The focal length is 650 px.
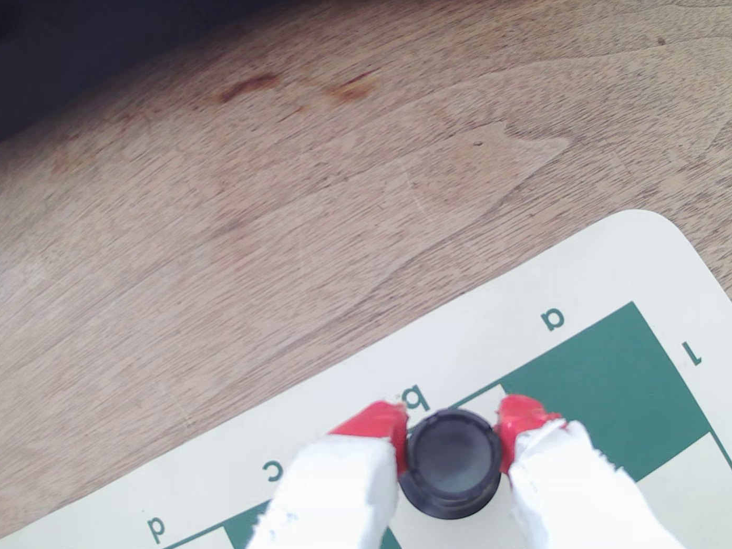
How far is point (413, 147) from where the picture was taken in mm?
175

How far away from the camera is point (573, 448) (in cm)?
9.9

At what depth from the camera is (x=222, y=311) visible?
0.167 m

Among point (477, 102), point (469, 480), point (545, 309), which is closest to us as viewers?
point (469, 480)

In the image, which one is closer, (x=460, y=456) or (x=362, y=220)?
(x=460, y=456)

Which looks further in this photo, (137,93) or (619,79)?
(137,93)

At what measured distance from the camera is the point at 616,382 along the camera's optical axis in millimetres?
138

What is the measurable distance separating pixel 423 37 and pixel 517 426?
0.130m

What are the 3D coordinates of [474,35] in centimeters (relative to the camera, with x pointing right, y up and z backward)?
(3.2, 7.5, -18.8)

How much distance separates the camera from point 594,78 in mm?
173

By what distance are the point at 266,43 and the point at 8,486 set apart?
6.73 inches

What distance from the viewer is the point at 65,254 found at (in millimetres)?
188

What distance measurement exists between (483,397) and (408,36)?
115 mm

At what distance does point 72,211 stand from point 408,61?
12.0 cm

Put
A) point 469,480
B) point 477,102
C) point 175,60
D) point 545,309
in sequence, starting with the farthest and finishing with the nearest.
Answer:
point 175,60, point 477,102, point 545,309, point 469,480

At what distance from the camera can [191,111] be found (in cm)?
19.8

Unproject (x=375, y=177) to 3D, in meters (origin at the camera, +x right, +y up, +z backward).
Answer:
(0.002, 0.026, -0.173)

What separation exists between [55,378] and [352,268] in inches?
3.87

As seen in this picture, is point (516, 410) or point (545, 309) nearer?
point (516, 410)

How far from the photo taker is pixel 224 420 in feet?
0.509

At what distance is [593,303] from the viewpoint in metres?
0.147

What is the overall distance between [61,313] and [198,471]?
0.235ft

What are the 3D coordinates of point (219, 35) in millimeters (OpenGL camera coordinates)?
(-55, 85, -211)
